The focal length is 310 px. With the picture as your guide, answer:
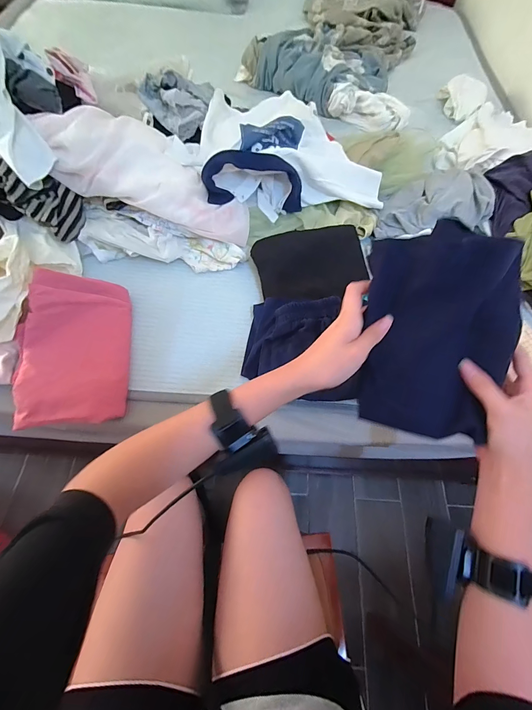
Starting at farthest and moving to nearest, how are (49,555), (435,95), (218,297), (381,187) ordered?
(435,95) > (381,187) > (218,297) > (49,555)

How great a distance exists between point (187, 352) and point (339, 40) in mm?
1208

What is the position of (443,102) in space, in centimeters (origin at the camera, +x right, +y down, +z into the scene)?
(56.7, -80.5, 97.5)

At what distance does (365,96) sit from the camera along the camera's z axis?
883mm

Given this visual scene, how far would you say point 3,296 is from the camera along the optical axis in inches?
19.40

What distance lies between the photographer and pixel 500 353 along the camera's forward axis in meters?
0.318

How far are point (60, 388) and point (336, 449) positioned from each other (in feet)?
1.633

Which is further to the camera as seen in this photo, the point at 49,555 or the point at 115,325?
the point at 115,325

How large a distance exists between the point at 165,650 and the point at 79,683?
0.103m

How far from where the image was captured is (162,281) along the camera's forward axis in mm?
624

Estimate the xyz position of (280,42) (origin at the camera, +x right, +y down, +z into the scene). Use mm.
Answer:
(45, -934, 922)

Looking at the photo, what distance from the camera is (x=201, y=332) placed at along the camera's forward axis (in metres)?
0.593

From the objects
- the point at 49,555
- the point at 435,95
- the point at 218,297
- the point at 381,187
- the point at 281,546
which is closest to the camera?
the point at 49,555

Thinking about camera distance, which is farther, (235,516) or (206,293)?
(206,293)

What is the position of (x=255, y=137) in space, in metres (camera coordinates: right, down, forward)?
(-0.022, -0.457, 0.648)

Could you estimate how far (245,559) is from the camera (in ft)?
1.551

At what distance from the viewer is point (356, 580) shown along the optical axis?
2.879 feet

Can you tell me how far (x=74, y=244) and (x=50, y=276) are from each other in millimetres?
154

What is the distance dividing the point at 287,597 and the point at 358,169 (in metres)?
0.843

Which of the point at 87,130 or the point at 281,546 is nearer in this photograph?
the point at 281,546

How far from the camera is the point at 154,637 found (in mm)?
414

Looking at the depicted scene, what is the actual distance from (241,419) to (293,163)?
0.569m

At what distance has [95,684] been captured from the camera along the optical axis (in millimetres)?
385
